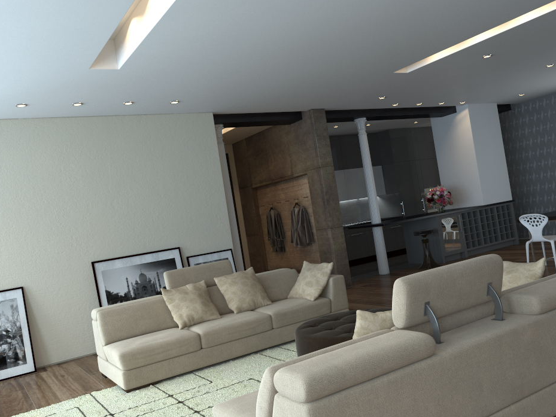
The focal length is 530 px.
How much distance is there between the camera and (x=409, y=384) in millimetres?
2370

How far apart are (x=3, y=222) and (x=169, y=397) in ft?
10.9

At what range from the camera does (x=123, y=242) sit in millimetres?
6897

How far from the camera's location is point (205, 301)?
5.51 meters

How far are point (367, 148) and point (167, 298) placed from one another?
5.56m

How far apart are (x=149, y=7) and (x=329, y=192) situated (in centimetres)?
502

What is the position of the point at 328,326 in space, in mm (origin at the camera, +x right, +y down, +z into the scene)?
(432, 1003, 4522)

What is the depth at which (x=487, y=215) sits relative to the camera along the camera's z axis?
10785mm

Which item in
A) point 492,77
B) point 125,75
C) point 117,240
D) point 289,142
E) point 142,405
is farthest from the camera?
point 289,142

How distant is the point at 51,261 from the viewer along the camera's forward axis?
253 inches

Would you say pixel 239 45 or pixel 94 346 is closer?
pixel 239 45

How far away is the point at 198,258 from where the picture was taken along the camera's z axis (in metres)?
7.39

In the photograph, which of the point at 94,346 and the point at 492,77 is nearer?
the point at 94,346

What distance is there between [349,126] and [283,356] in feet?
23.4

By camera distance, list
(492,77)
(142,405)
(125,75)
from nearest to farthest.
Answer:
(142,405)
(125,75)
(492,77)

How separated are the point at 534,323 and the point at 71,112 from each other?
18.5 ft

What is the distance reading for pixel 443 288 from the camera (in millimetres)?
2778

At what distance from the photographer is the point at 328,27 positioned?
4.91m

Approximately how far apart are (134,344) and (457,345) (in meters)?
3.16

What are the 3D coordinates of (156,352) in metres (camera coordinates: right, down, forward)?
(-1.09, 1.29, 4.76)

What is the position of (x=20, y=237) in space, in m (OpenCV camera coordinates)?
(-3.07, 0.34, 6.27)

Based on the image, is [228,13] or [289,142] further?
[289,142]

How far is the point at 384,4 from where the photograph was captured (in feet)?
14.9
